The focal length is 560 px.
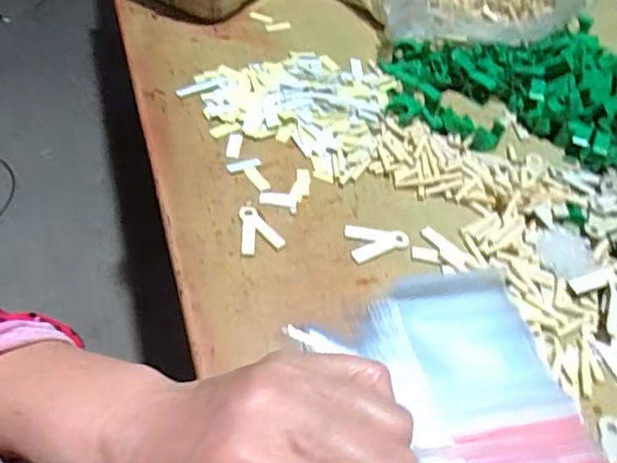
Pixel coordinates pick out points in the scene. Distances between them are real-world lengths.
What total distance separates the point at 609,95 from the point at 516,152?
0.09 metres

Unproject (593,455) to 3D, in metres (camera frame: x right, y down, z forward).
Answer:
(0.150, 0.118, 0.311)

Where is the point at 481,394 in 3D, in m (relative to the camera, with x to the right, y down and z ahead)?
(0.098, 0.093, 0.331)

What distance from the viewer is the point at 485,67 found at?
1.785 ft

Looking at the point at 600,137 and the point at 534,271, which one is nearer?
the point at 534,271

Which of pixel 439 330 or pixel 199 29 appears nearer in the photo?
pixel 439 330

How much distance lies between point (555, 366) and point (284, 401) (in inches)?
9.13

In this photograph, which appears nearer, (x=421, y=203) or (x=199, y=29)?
(x=421, y=203)

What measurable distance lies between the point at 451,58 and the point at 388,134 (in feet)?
0.37

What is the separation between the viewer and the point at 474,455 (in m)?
0.30

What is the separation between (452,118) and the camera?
1.634 ft

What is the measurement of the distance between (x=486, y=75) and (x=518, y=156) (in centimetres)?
10.3

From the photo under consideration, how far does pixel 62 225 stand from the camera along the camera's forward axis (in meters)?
1.58

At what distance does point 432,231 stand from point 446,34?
0.23m

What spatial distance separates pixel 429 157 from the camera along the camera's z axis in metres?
0.47

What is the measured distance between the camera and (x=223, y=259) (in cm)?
38.4

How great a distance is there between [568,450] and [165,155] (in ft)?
1.11

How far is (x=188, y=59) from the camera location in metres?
0.56

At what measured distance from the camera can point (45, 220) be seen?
5.174 feet

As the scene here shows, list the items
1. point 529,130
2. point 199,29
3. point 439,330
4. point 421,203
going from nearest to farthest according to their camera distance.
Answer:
1. point 439,330
2. point 421,203
3. point 529,130
4. point 199,29

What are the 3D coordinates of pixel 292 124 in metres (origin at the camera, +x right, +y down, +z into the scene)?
(-0.014, -0.092, 0.484)

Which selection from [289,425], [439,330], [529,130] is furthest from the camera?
[529,130]

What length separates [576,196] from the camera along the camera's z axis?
446mm
